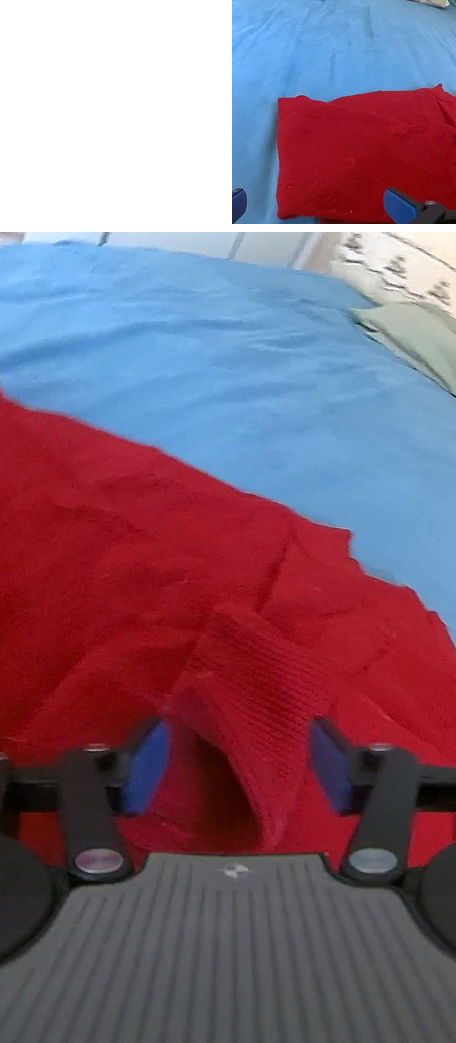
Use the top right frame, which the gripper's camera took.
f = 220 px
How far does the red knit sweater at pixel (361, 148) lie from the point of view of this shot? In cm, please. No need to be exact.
23 cm
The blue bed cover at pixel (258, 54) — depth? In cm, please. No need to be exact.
35 cm
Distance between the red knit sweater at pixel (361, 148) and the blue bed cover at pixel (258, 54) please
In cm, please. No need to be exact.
25 cm
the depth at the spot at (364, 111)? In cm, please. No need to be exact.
27 cm
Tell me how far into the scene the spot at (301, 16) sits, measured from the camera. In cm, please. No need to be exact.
50 cm
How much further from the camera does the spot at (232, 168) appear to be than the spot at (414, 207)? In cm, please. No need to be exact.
9 cm
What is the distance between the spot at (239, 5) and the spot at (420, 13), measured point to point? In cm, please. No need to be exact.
64 cm
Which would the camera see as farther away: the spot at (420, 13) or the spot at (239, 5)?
the spot at (420, 13)
